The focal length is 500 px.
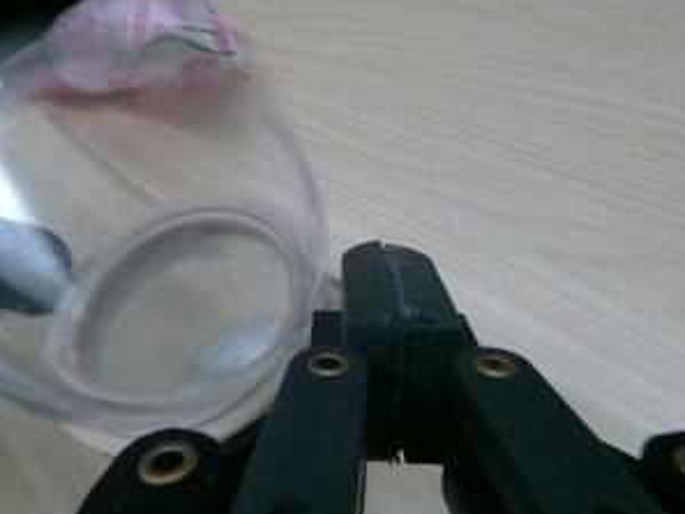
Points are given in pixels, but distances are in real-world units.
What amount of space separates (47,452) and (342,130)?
0.227 m

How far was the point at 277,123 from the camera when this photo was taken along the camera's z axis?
320mm

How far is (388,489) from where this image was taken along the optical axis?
183mm

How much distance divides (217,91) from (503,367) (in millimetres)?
337

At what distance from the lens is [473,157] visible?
0.274m

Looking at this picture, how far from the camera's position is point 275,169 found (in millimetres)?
297

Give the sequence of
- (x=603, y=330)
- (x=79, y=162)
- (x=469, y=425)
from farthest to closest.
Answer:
(x=79, y=162)
(x=603, y=330)
(x=469, y=425)

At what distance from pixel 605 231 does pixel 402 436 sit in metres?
0.195

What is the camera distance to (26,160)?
0.348m

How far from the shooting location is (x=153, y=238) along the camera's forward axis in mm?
162

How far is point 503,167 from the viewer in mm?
266

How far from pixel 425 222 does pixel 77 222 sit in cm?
20.8

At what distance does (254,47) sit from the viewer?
38.4cm

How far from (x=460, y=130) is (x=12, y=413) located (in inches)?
10.70

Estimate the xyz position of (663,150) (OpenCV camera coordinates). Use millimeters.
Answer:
(163, -54, 254)

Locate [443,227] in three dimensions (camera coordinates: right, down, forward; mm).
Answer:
(50, -15, 249)

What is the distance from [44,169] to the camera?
13.30 inches

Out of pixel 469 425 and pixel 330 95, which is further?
pixel 330 95

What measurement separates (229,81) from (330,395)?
0.341 m

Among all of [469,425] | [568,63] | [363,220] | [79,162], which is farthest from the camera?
[79,162]

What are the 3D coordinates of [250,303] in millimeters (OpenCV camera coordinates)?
(-45, 22, 242)

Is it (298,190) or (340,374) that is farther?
(298,190)
